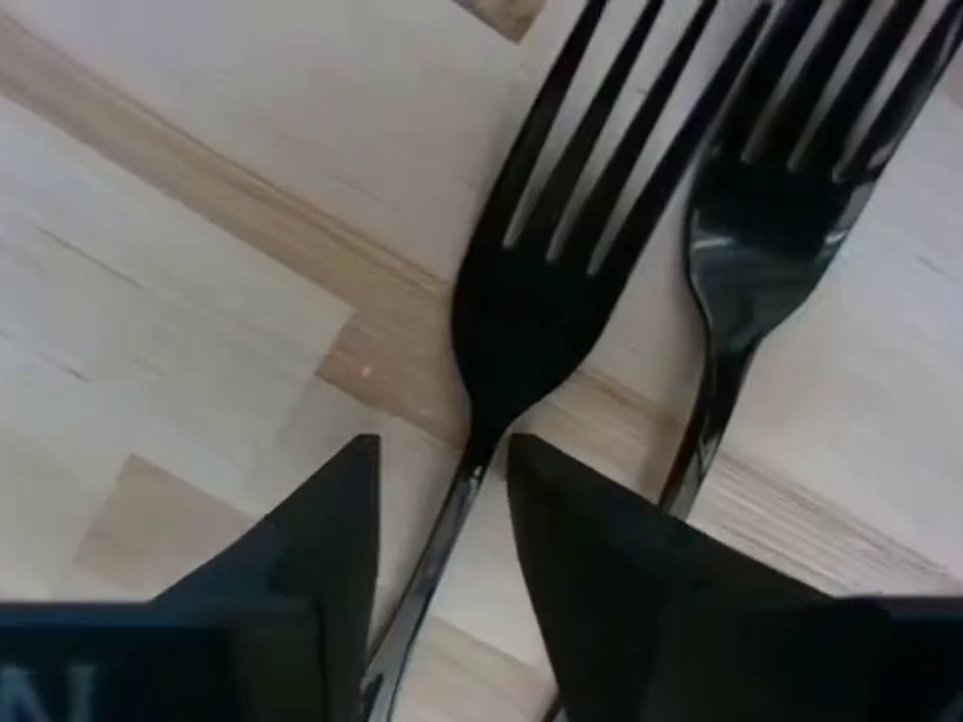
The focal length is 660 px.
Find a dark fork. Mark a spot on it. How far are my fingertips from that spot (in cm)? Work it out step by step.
Where the fingertips would meet: pixel (461, 468), depth: about 10.9 cm
Dark fork: pixel (536, 297), depth: about 9.5 cm
Ahead = object depth - fingertip depth = 9.5 - 10.9 = -1.4 cm
Right of the fingertips: about 1.0 cm
Down from the fingertips: about -2.7 cm
Total distance = sqrt(ahead^2 + right^2 + down^2) = sqrt((-1.4)^2 + 1.0^2 + (-2.7)^2) = 3.2 cm
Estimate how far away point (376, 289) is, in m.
0.10
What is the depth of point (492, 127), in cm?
8.8
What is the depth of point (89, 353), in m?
0.11
